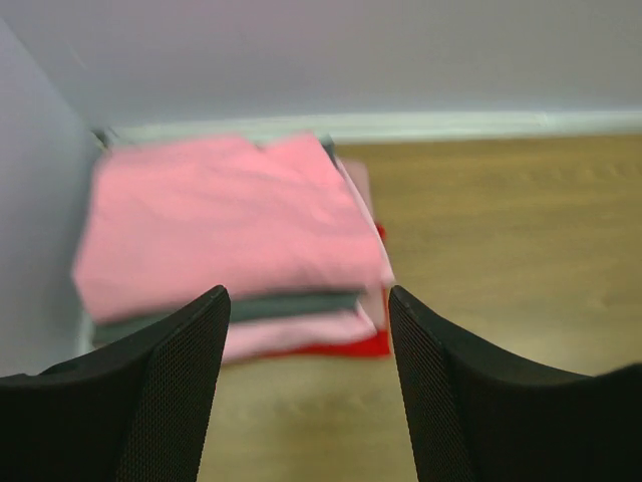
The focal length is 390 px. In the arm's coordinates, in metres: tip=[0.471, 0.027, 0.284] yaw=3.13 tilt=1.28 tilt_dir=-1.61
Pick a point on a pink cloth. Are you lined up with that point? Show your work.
Pink cloth: pixel (284, 226)
Where the gripper would land if lowered straight down: (294, 370)
Gap right in the image ≈ -0.012 m
Gap up in the image ≈ 0.103 m
Image right, in the arm's axes = (cos(yaw), sin(yaw)) = (cos(3.13), sin(3.13)) = (-1.000, 0.012)
Image up, in the arm's axes = (-sin(yaw), cos(yaw)) = (-0.012, -1.000)
Move = gap right * image right + gap up * image up = -0.012 * (-1.000, 0.012) + 0.103 * (-0.012, -1.000) = (0.011, -0.103) m
Goal = tip + move = (0.471, 0.027) + (0.011, -0.103) = (0.482, -0.076) m
Distance to move = sqrt(0.011^2 + (-0.103)^2) = 0.104 m
Lined up (within 0.02 m)? 0.104 >= 0.02, so no
